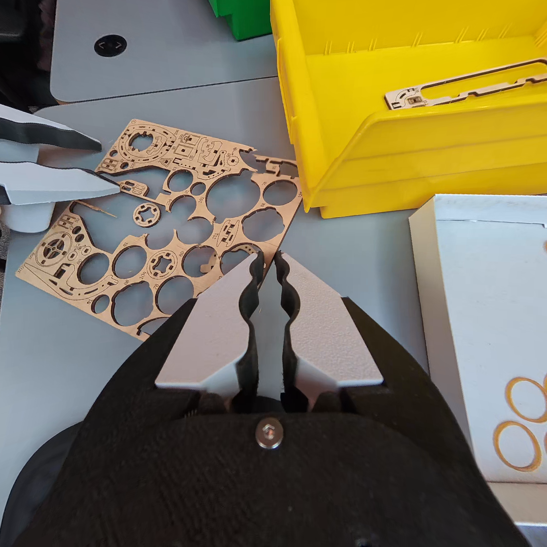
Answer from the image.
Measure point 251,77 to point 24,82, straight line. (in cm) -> Approx. 75.7 cm.
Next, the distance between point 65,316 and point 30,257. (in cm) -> Approx. 5.6 cm.
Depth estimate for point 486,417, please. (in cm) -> Approx. 15.4 cm.
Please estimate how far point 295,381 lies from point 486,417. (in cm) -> Approx. 17.0 cm.
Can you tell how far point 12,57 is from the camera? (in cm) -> Approx. 55.3 cm.
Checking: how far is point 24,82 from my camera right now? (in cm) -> Approx. 58.7 cm.
